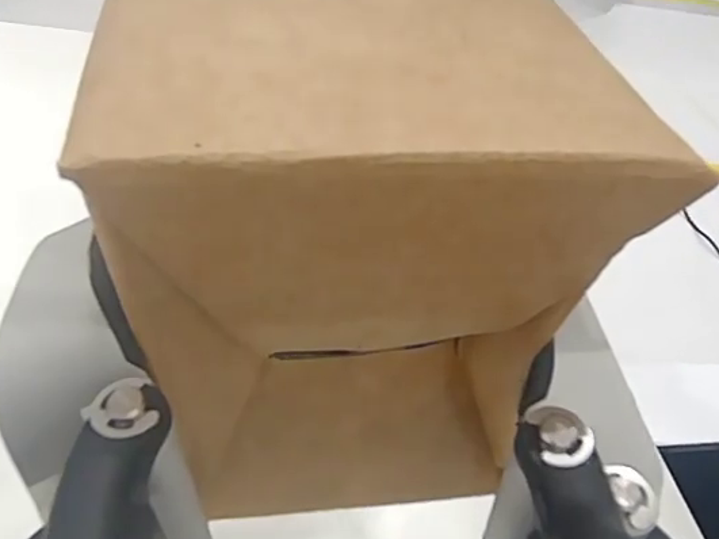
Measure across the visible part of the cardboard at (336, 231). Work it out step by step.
Real size ≈ 6.9 cm
Edges: (92, 219), (619, 246)
Apparent size = √((619 − 92)² + (246 − 219)²) = 528 px
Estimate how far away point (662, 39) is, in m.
2.647
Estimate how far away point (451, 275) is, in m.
0.090
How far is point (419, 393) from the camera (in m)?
0.128
